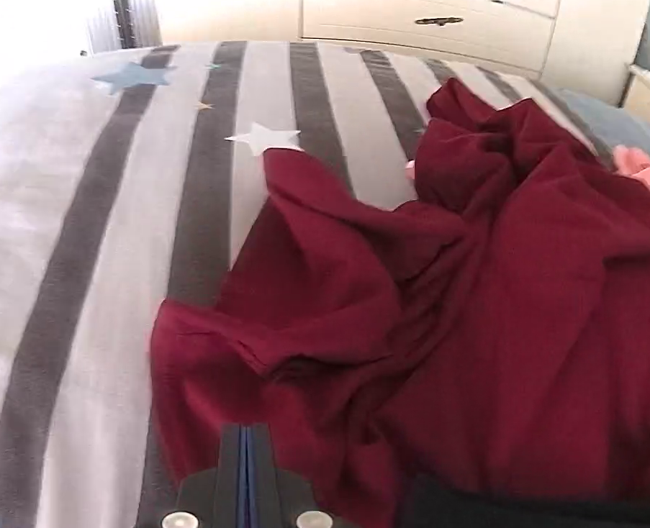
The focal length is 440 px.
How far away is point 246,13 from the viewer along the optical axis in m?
1.047

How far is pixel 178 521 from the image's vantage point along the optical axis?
67 millimetres

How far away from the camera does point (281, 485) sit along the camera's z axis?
8.4 cm

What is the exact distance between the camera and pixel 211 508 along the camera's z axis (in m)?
0.074
